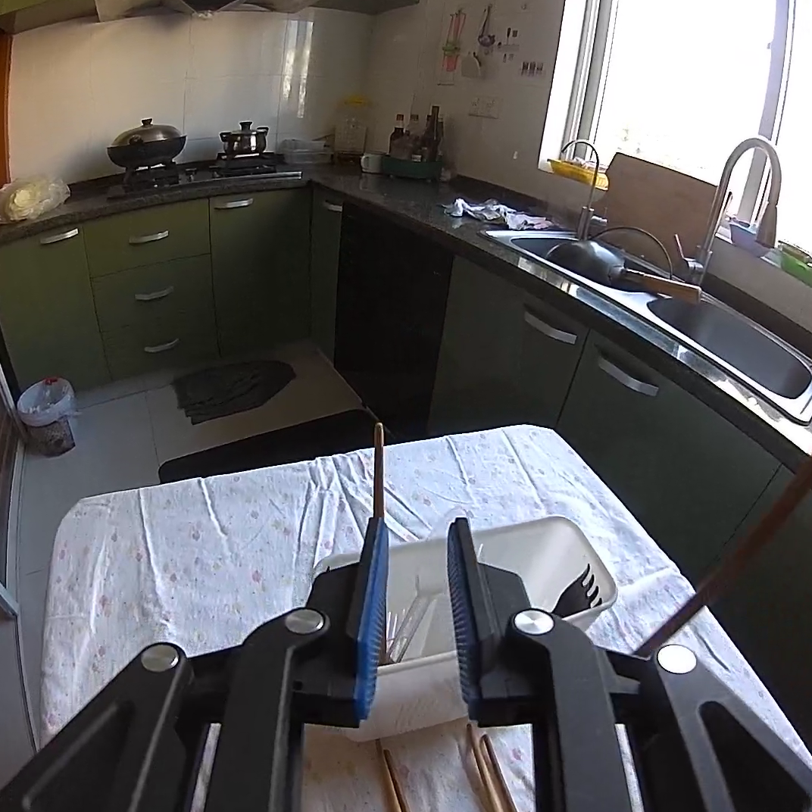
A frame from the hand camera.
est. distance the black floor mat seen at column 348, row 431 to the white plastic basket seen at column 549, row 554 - 142 cm
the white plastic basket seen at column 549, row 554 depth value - 25 cm
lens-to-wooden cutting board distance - 104 cm
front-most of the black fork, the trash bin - the black fork
